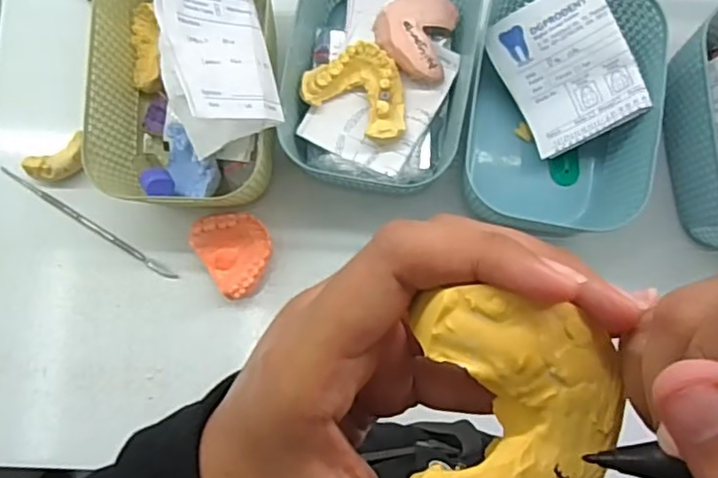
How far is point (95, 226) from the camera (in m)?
0.47
